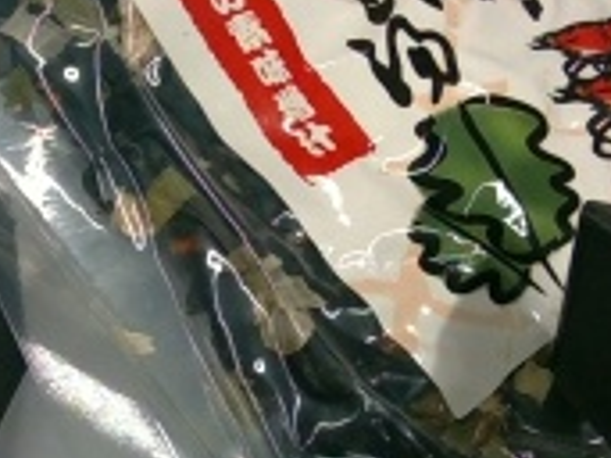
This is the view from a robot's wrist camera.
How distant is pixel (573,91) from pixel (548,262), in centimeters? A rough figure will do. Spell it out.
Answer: three centimetres
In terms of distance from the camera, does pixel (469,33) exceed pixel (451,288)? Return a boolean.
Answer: true
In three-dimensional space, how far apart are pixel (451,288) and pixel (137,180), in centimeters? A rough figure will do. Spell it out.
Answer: four centimetres
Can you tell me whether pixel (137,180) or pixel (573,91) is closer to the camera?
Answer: pixel (137,180)
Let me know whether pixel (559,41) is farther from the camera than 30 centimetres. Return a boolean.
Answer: false
